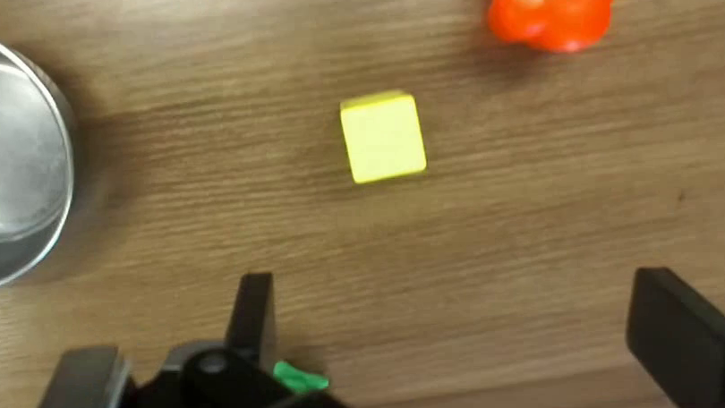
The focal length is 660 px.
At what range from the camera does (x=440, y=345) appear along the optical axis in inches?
13.55

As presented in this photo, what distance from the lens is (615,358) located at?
0.346m

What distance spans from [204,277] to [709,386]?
25.4 cm

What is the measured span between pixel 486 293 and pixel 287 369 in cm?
11.0

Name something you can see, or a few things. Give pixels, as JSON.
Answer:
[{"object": "green leaf", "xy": [300, 378]}]

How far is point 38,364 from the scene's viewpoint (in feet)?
1.129

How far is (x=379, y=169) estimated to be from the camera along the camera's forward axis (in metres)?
0.297

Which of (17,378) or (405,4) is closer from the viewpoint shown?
(405,4)

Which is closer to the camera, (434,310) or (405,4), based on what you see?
(405,4)

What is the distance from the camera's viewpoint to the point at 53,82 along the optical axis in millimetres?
297

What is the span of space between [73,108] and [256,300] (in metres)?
0.225

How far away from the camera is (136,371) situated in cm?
34.6

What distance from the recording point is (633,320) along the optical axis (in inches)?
6.37

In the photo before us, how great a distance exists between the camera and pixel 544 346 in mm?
344

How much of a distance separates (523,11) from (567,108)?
0.077m

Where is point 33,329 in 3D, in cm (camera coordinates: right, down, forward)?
(-17.4, 6.7, 34.0)

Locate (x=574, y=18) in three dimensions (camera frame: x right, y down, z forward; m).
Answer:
(0.081, -0.071, 0.258)
